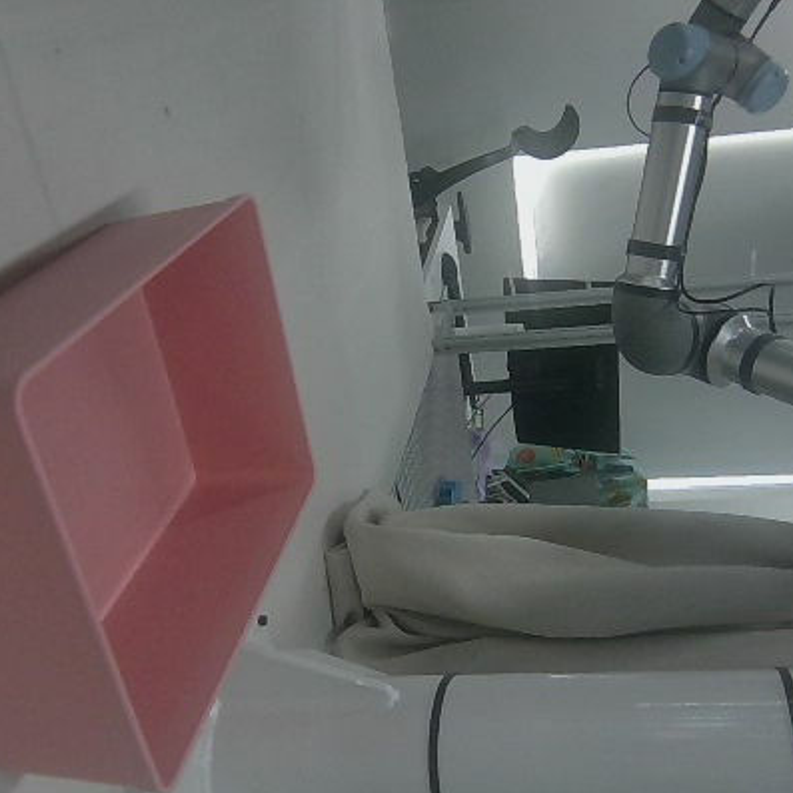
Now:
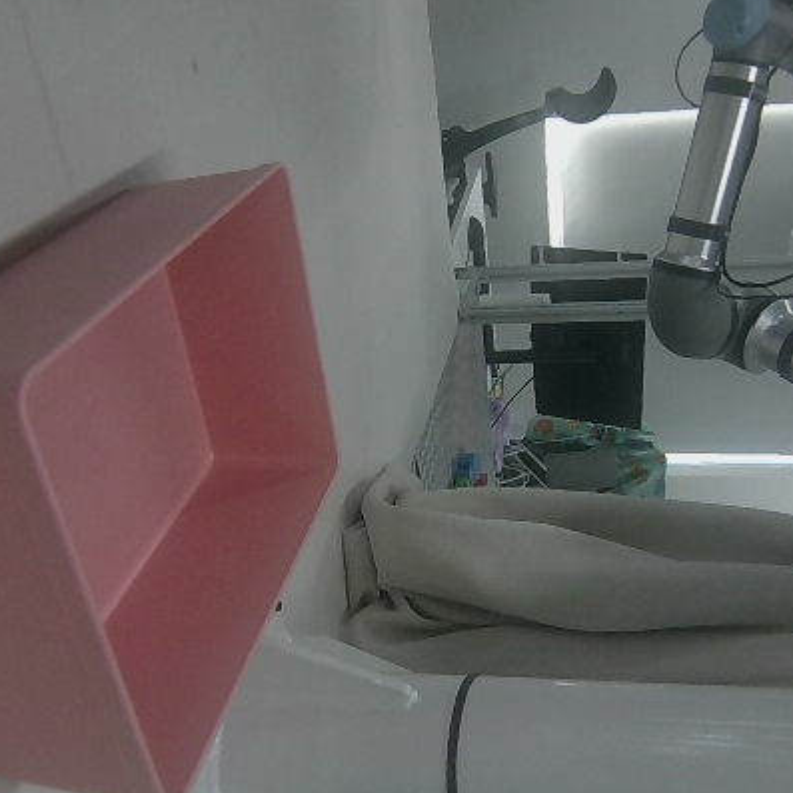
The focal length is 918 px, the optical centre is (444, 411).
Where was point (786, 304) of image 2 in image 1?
[744, 318]
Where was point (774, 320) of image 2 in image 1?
[733, 334]
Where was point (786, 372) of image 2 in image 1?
[747, 383]
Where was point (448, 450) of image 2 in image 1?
[429, 478]
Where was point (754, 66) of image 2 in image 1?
[698, 95]
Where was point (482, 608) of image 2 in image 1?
[463, 621]
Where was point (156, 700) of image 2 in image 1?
[148, 694]
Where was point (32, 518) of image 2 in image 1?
[29, 510]
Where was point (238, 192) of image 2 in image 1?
[210, 221]
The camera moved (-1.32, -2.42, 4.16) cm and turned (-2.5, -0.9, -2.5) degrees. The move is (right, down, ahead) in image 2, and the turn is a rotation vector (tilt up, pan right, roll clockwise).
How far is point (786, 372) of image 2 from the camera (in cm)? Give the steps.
Match in image 1: (747, 383)
Lens distortion: small
Without the rotation = (747, 383) rotated by (2.5, 0.9, 2.5) degrees = (766, 356)
Shift in x = 766 − 786 = -20 px
Pixels from centre = 766 − 444 = 322 px
Depth = (focal length × move right − pixels from centre × move ahead) / shift = (918 × (-1.32) − 322 × 4.16) / (-20) = (-1211.76 − 1339.52) / (-20) = -2551.28 / (-20) = 127.6 cm
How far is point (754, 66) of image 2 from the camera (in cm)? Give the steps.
Match in image 1: (698, 95)
Lens distortion: small
Without the rotation = (698, 95) rotated by (2.5, 0.9, 2.5) degrees = (733, 60)
Shift in x = 733 − 754 = -21 px
Pixels from centre = 733 − 444 = 289 px
Depth = (focal length × move right − pixels from centre × move ahead) / shift = (918 × (-1.32) − 289 × 4.16) / (-21) = (-1211.76 − 1202.24) / (-21) = -2414 / (-21) = 115.0 cm
